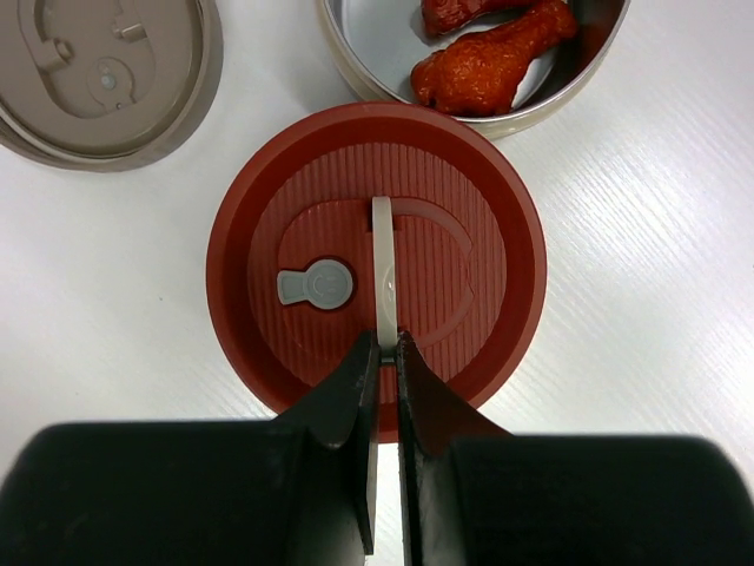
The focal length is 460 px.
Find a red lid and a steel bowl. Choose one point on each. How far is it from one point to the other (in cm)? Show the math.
Red lid: at (297, 206), depth ~ 15.0 cm
Steel bowl: at (378, 41), depth ~ 20.2 cm
Gap across the image ~ 8.6 cm
Depth gap = 20.2 - 15.0 = 5.2 cm
Straight-line distance = sqrt(gap across the image**2 + depth gap**2) = sqrt(8.6**2 + 5.2**2) = 10.0 cm
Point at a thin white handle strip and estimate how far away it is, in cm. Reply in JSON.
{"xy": [385, 301], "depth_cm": 13.8}
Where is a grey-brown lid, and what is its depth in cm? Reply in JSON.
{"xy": [108, 83], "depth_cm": 20.1}
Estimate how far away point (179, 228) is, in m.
0.218
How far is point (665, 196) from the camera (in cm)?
21.7
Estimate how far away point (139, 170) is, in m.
0.213
